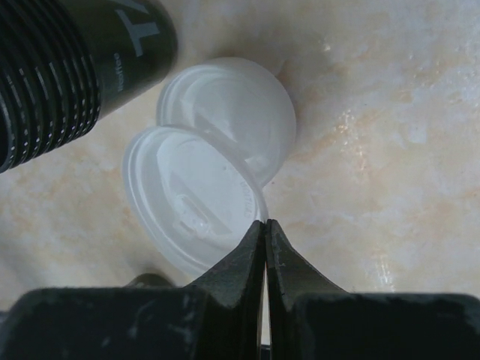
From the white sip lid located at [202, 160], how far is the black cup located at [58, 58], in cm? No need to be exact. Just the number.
8
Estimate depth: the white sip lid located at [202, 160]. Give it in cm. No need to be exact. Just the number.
16
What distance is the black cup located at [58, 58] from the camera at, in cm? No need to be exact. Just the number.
15
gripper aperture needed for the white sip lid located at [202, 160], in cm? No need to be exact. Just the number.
6
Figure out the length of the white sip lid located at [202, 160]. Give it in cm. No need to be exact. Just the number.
14
